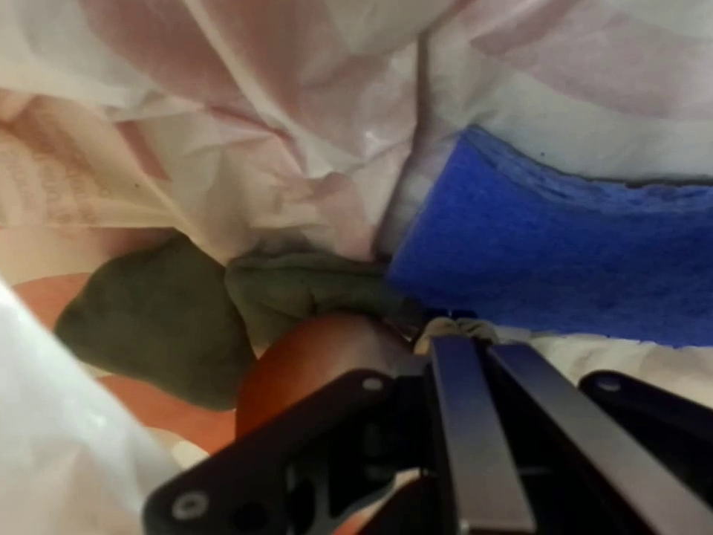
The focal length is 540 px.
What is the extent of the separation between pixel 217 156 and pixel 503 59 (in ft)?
0.255

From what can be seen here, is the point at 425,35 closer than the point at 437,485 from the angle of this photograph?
No

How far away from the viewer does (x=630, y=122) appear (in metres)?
0.131

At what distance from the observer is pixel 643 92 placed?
12.6 cm

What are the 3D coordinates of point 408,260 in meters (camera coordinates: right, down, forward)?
(0.016, -0.002, 0.164)

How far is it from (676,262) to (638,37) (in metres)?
0.065

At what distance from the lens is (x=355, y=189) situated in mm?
149

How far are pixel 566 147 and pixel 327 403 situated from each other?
0.087 meters

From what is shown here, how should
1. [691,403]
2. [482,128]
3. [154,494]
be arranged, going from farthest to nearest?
1. [482,128]
2. [691,403]
3. [154,494]

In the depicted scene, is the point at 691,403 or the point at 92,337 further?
the point at 92,337

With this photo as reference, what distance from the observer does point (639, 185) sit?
0.142m

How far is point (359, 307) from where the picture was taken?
172 mm

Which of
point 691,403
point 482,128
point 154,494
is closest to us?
point 154,494

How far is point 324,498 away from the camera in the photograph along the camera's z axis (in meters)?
0.102

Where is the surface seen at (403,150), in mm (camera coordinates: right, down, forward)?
(12, -30, 141)

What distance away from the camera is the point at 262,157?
146 millimetres

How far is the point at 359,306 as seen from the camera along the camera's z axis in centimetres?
17.2

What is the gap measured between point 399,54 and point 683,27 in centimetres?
5.9

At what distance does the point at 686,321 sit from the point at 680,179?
4.8 cm

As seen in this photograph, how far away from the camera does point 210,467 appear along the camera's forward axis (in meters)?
0.090

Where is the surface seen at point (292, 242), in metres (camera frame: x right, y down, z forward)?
(-0.020, -0.008, 0.169)

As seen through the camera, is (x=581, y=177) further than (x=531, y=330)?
No
